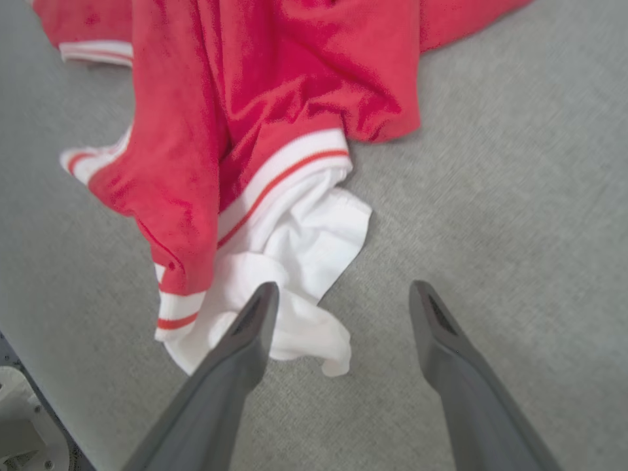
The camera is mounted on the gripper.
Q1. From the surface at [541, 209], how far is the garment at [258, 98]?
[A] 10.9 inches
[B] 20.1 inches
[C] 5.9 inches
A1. C

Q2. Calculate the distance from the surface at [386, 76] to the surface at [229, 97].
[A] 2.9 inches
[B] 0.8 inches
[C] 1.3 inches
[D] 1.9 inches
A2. A

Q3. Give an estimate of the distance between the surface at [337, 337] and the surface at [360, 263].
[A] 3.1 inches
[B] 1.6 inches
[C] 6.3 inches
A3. B

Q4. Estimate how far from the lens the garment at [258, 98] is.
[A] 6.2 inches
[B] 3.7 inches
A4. A

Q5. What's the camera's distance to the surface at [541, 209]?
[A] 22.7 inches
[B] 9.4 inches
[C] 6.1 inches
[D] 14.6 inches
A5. C

